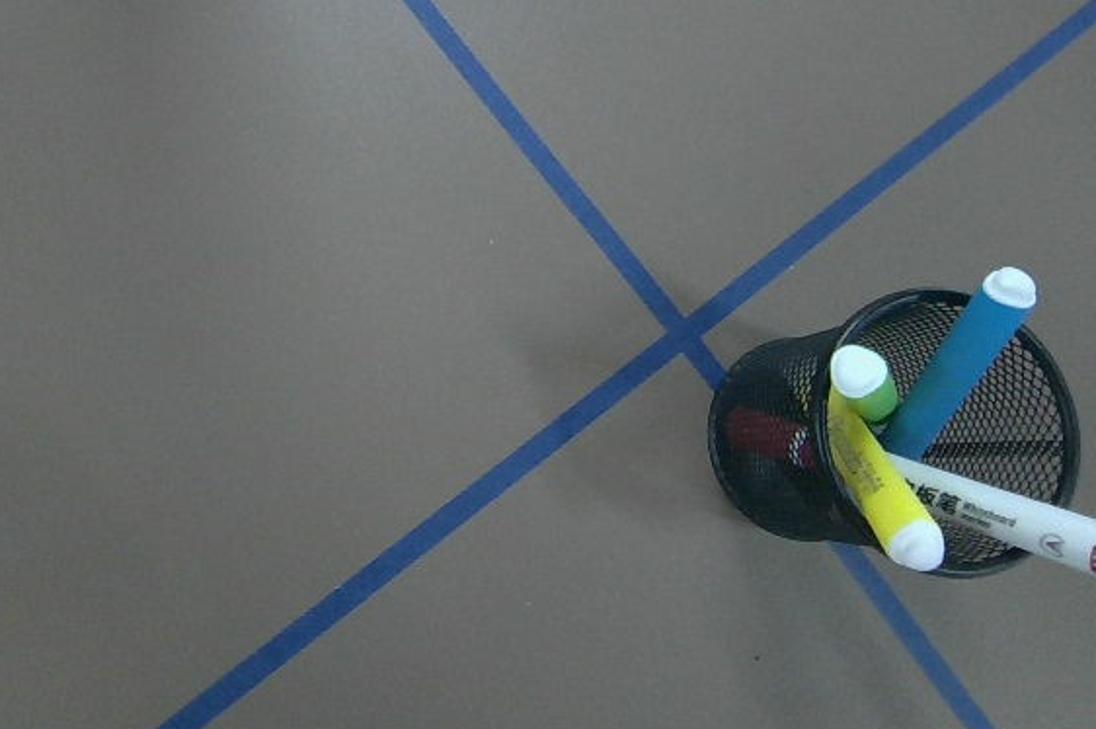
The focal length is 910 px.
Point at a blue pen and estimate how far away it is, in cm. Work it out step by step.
Position in the image: (993, 314)
Edge pixels: (939, 349), (980, 378)
Size in pixels = √((980 − 939)² + (378 − 349)²) = 50 px
Physical size ≈ 1.5 cm
Depth = focal length × physical size / size in pixels = 910 × 1.5 / 50 = 27.3 cm
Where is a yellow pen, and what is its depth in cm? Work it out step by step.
Position in the image: (911, 538)
Edge pixels: (854, 499), (896, 469)
Size in pixels = √((896 − 854)² + (499 − 469)²) = 52 px
Physical size ≈ 1.5 cm
Depth = focal length × physical size / size in pixels = 910 × 1.5 / 52 = 26.2 cm
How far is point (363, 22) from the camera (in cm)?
39.1
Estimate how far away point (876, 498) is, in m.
0.269
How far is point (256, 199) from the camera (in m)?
0.370
